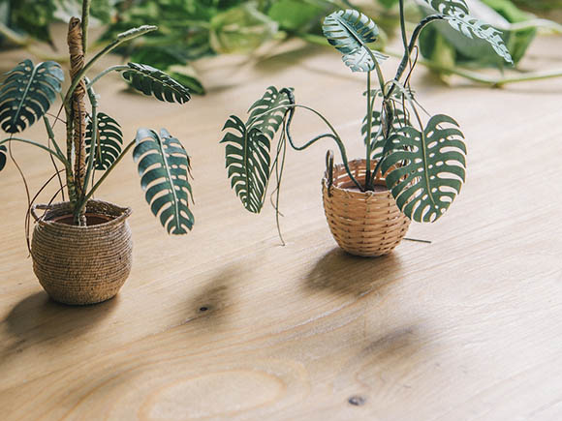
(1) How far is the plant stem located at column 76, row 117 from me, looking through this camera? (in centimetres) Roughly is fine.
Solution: 62 cm
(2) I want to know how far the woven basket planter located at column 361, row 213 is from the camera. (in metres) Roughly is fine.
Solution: 0.65 m
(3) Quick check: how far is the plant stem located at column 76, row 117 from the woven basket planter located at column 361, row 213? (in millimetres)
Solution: 133 mm
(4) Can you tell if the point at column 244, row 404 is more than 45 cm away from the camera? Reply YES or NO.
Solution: YES
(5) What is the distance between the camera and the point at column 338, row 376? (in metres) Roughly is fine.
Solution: 0.58 m
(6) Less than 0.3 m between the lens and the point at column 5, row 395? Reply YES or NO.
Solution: NO
